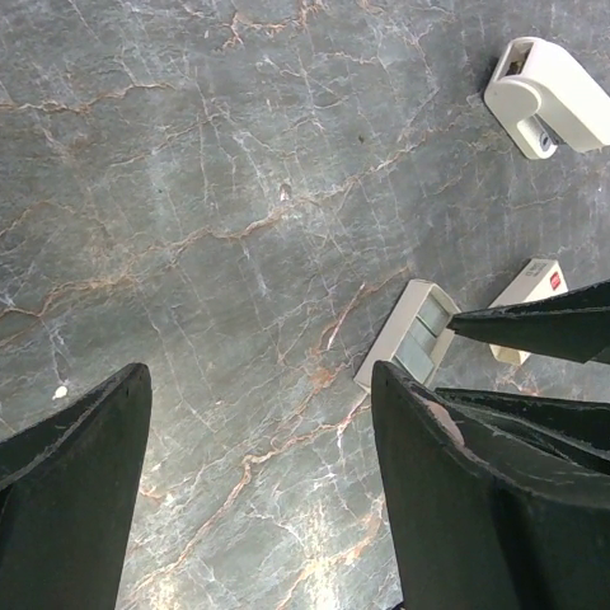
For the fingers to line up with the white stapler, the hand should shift 13.0cm to the right.
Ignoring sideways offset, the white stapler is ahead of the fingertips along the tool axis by 15.1cm.
